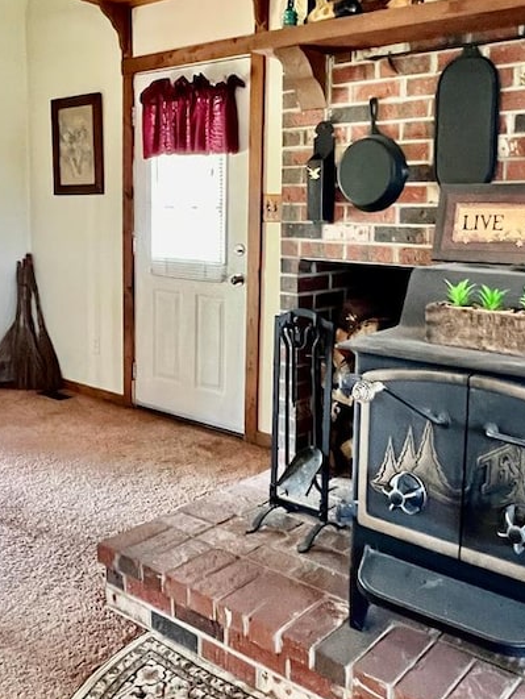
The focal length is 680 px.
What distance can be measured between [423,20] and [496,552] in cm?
148

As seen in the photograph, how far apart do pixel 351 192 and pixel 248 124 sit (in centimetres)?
128

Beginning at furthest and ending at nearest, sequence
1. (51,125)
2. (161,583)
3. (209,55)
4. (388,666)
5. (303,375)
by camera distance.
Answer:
(51,125) > (209,55) > (303,375) > (161,583) > (388,666)

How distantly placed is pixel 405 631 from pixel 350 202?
4.53ft

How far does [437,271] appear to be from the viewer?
1.88 metres

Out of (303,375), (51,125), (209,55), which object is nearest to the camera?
(303,375)

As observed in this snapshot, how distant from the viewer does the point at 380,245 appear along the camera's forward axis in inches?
92.1

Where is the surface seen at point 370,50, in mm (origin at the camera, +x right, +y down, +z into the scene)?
(375, -1043, 2263)

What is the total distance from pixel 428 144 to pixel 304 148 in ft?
1.72

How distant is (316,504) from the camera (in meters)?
2.39

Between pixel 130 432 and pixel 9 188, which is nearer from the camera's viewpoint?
pixel 130 432

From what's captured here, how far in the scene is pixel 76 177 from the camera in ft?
14.6

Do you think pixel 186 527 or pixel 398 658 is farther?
pixel 186 527

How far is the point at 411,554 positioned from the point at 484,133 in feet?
4.13

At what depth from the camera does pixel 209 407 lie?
386cm

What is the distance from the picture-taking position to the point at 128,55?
3.92 m

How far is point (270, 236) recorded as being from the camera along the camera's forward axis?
3.42 meters

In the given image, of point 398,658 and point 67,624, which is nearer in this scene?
point 398,658

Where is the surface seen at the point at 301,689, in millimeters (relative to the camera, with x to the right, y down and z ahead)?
(101, 820, 1735)

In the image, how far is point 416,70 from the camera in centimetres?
216

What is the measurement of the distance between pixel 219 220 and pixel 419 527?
2408 mm

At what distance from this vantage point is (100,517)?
2.84 m

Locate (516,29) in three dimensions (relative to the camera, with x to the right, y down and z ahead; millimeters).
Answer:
(766, -966, 1917)
